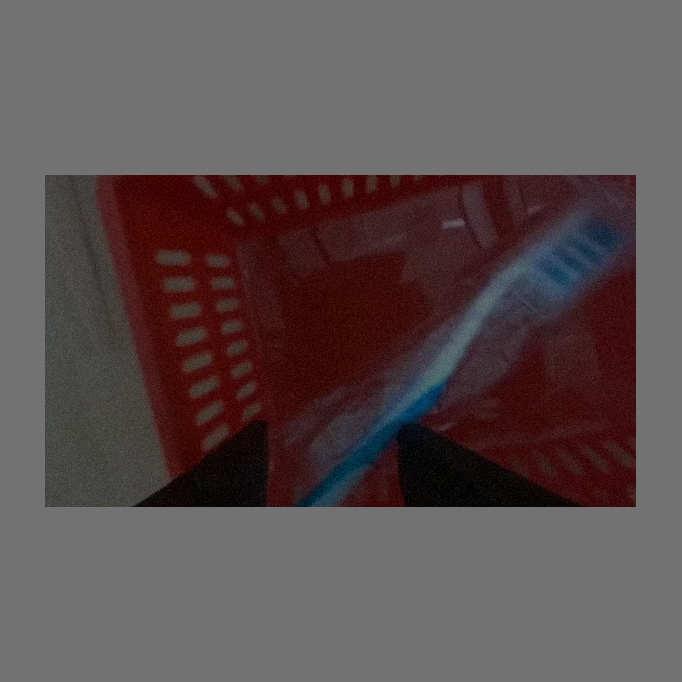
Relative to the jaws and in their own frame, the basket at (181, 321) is 40 millimeters left, 25 millimeters up and 17 millimeters forward.
